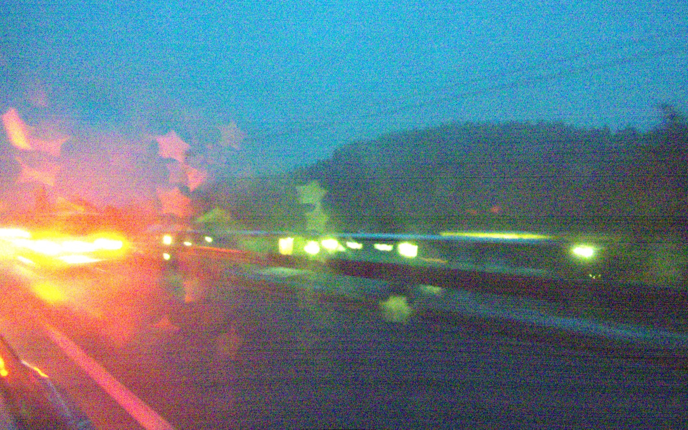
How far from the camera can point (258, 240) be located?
46721 mm

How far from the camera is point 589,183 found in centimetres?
1749

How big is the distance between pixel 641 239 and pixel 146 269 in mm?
18341

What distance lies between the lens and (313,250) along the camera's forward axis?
4445cm

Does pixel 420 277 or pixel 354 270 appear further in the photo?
pixel 354 270

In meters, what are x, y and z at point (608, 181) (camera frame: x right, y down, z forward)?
(13.27, -1.56, 17.56)

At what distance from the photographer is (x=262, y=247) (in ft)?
155

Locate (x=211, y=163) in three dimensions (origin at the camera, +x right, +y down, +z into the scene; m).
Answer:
(-1.20, -0.46, 3.37)

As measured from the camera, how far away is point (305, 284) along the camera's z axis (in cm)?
4490

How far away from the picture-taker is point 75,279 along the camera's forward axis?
8.63 meters

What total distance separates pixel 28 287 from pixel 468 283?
28.8m

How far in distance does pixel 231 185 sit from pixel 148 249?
11693 millimetres

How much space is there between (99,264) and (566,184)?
1868 centimetres

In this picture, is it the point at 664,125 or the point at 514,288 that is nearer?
the point at 514,288

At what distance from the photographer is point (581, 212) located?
1815 cm

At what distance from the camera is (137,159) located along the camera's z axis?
367cm

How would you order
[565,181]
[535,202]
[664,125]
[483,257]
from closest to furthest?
[565,181] < [535,202] < [483,257] < [664,125]

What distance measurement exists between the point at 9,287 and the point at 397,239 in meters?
31.2

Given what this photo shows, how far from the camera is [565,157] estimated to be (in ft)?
55.2

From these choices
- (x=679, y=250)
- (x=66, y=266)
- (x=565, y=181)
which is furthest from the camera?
(x=565, y=181)

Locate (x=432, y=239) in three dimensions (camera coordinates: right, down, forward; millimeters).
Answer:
(8909, 2414, 33877)

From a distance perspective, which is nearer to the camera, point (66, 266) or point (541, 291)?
point (66, 266)

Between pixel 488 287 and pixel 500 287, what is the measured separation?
104 cm
